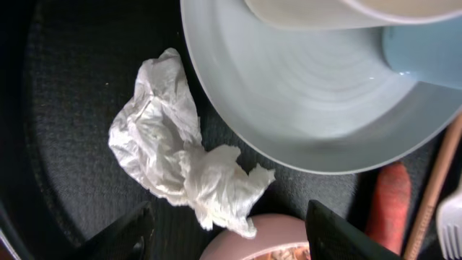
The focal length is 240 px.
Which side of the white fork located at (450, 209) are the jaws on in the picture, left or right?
left
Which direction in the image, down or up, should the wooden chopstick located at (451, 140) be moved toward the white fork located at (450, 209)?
down
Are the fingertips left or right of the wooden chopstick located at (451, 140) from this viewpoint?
left
